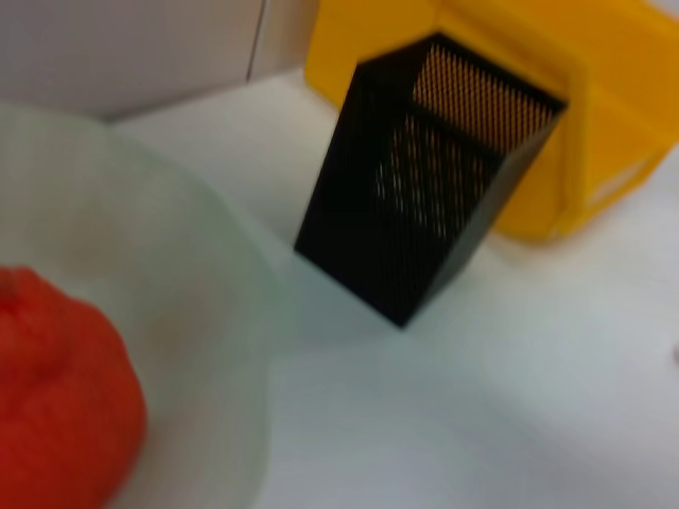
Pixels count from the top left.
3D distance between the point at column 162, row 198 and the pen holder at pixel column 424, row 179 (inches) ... 4.2
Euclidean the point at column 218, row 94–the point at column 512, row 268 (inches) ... 8.2
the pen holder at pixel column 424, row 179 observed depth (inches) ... 10.3
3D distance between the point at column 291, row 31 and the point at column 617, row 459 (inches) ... 12.4
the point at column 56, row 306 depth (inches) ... 7.3
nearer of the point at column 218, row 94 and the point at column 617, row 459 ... point at column 617, row 459
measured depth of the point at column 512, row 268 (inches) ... 14.4
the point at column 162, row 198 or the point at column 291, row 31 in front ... point at column 162, row 198
